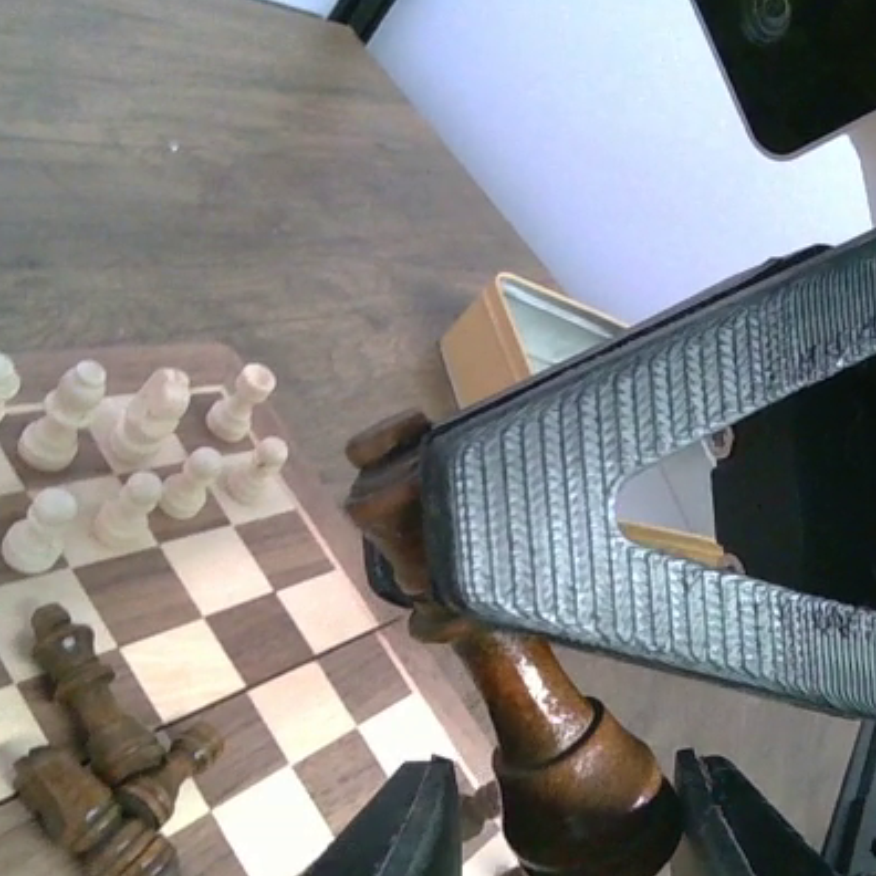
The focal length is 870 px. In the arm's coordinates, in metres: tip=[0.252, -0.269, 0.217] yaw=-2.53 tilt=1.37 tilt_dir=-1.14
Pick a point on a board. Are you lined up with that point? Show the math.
Board: at (237, 620)
Going straight down, the gripper lands at: (565, 810)
Offset right in the picture ~ 0.003 m
Offset up in the picture ~ 0.148 m
Picture right, in the arm's axes = (cos(yaw), sin(yaw)) = (cos(-2.53), sin(-2.53)) = (-0.819, -0.574)
Picture up, in the arm's axes = (-sin(yaw), cos(yaw)) = (0.574, -0.819)
Move = offset right * picture right + offset up * picture up = 0.003 * (-0.819, -0.574) + 0.148 * (0.574, -0.819) = (0.082, -0.123) m
Goal = tip + move = (0.252, -0.269) + (0.082, -0.123) = (0.334, -0.392) m
Length of the move = sqrt(0.082**2 + (-0.123)**2) = 0.148 m
Lined up (within 0.02 m)? 0.148 >= 0.02, so no
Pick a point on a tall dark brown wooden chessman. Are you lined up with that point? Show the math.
Tall dark brown wooden chessman: at (587, 797)
Going straight down, the gripper lands at: (565, 810)
Offset right in the picture ~ -0.005 m, ignoring height (the point only appears right of the landing spot because of the viewpoint)
Offset up in the picture ~ -0.006 m
Picture right, in the arm's axes = (cos(yaw), sin(yaw)) = (cos(-2.53), sin(-2.53)) = (-0.819, -0.574)
Picture up, in the arm's axes = (-sin(yaw), cos(yaw)) = (0.574, -0.819)
Move = offset right * picture right + offset up * picture up = -0.005 * (-0.819, -0.574) + (-0.006) * (0.574, -0.819) = (0.001, 0.008) m
Goal = tip + move = (0.252, -0.269) + (0.001, 0.008) = (0.253, -0.261) m
Length of the move = sqrt(0.001**2 + 0.008**2) = 0.008 m
Lined up (within 0.02 m)? 0.008 < 0.02, so yes
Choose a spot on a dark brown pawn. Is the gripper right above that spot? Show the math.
Dark brown pawn: at (120, 746)
Going straight down, the gripper lands at: (565, 810)
Offset right in the picture ~ -0.019 m
Offset up in the picture ~ 0.082 m
Picture right, in the arm's axes = (cos(yaw), sin(yaw)) = (cos(-2.53), sin(-2.53)) = (-0.819, -0.574)
Picture up, in the arm's axes = (-sin(yaw), cos(yaw)) = (0.574, -0.819)
Move = offset right * picture right + offset up * picture up = -0.019 * (-0.819, -0.574) + 0.082 * (0.574, -0.819) = (0.063, -0.056) m
Goal = tip + move = (0.252, -0.269) + (0.063, -0.056) = (0.315, -0.325) m
Length of the move = sqrt(0.063**2 + (-0.056)**2) = 0.084 m
Lined up (within 0.02 m)? 0.084 >= 0.02, so no
